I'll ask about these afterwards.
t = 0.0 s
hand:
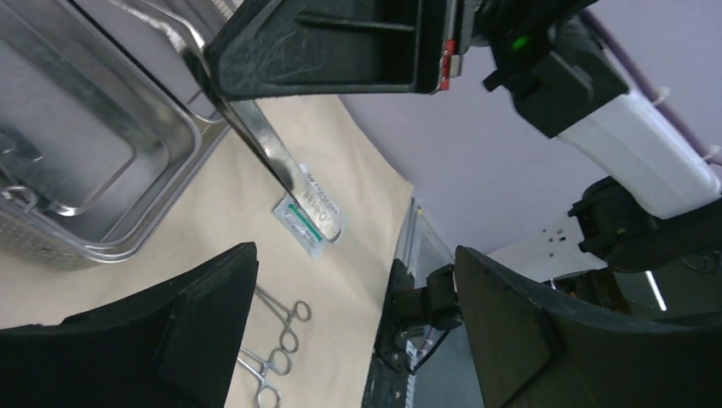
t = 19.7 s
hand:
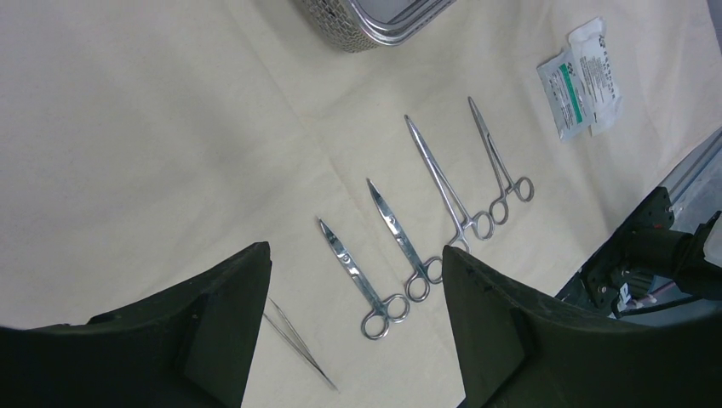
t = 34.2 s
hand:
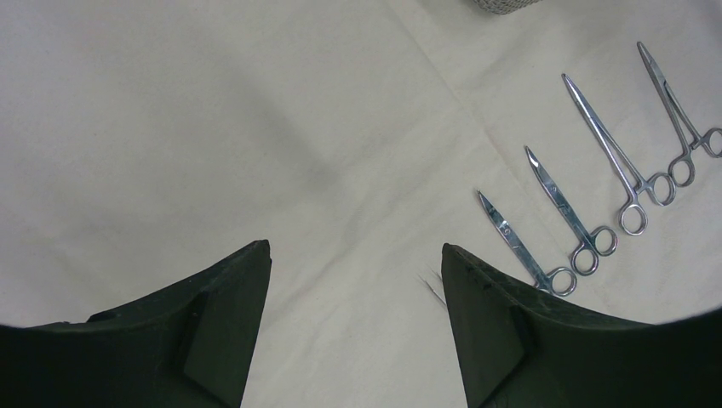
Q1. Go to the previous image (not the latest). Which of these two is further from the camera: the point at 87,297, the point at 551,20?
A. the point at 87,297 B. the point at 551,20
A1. B.

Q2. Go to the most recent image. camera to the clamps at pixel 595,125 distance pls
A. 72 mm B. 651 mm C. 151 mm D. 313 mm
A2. D.

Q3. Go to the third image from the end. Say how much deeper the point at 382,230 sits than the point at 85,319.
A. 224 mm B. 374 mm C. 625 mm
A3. C.

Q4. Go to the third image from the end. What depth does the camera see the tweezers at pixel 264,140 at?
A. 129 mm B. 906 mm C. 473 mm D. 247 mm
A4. A.

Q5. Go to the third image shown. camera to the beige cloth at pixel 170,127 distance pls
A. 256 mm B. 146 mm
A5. A.

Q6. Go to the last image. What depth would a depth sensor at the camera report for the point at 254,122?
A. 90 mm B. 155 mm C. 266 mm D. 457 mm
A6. C.

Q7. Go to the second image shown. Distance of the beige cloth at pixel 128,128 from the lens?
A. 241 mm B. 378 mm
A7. A.

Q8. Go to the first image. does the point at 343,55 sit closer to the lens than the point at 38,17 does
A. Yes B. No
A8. A.

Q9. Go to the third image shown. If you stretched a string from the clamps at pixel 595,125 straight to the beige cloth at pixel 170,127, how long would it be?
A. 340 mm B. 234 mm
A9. A.

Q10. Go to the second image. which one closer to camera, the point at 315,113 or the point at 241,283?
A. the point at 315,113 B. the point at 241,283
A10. B.

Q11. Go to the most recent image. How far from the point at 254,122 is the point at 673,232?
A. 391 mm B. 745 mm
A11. A.

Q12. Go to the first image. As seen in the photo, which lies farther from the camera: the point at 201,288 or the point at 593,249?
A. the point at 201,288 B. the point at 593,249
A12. B.

